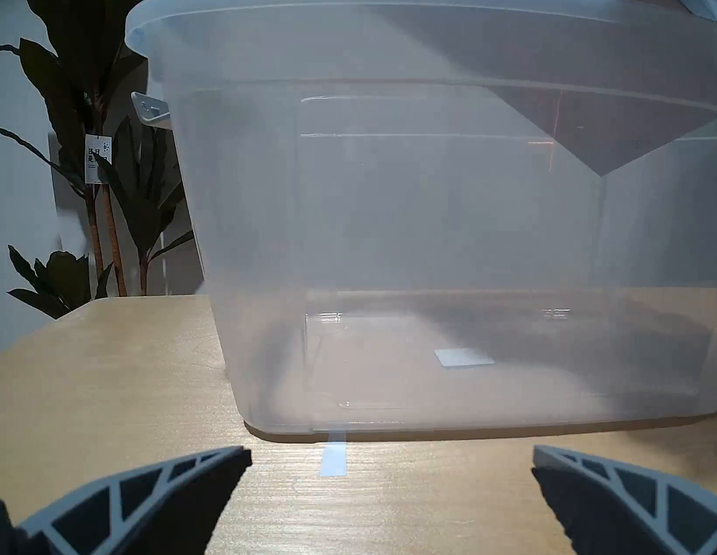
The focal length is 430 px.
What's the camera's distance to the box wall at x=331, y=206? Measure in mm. roughly 203 mm
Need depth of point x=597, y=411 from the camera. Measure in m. roughly 0.240 m
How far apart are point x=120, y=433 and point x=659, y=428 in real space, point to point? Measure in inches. roughly 13.8 in
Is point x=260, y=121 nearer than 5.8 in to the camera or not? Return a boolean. false
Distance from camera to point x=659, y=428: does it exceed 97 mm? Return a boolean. true
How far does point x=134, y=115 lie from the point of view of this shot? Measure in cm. roughly 126.9 cm
